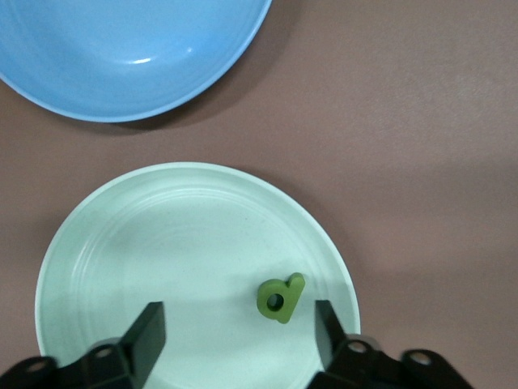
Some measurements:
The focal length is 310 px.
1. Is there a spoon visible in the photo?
No, there is no spoon.
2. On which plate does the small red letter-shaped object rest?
The letter is green, not red; it rests on the mint green plate.
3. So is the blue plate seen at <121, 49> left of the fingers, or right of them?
left
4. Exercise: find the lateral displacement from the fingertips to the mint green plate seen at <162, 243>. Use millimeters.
left 54
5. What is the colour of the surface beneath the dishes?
The surface beneath the dishes is brown.
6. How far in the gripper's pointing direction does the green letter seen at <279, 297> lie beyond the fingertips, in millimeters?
36
